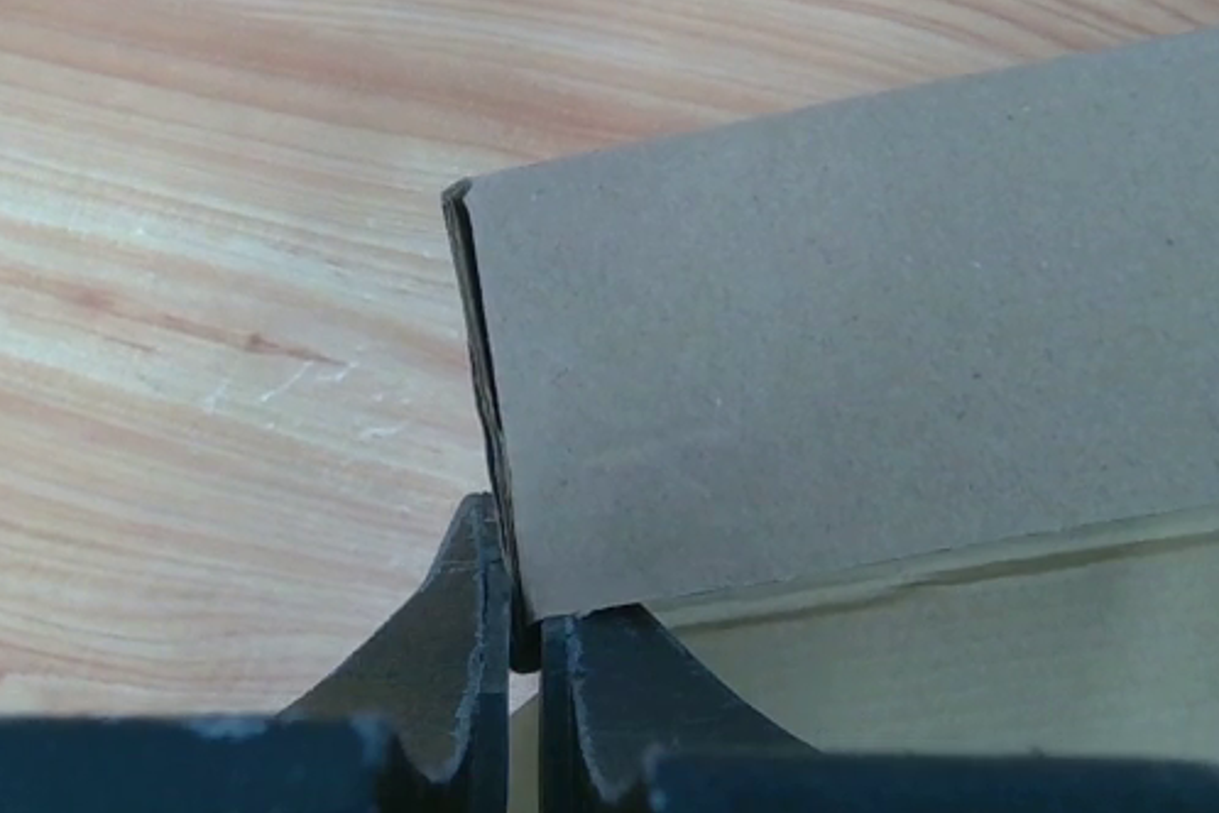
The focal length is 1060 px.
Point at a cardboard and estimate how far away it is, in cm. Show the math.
Pixel: (1070, 295)
Endpoints: (995, 74), (1086, 528)
Apparent size = √((1086 − 995)² + (528 − 74)²) = 463 px
True size ≈ 4.9 cm
Distance from the camera = focal length × true size / apparent size = 1060 × 4.9 / 463 = 11.2 cm
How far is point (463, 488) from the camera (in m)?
0.204
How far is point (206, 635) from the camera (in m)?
0.205
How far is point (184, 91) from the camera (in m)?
0.226
